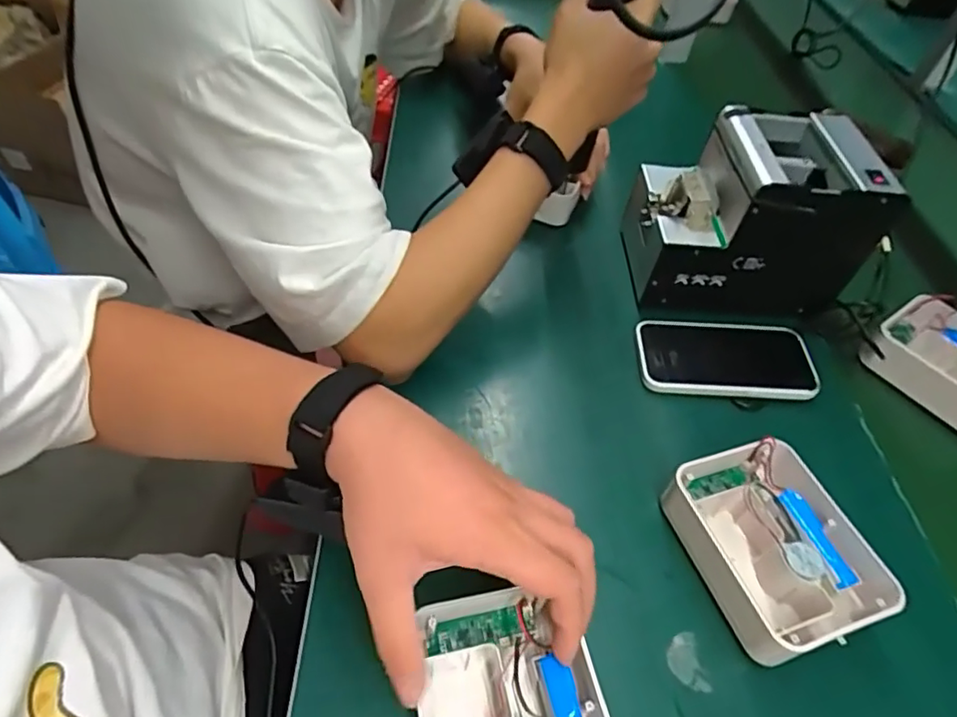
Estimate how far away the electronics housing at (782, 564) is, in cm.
38.8
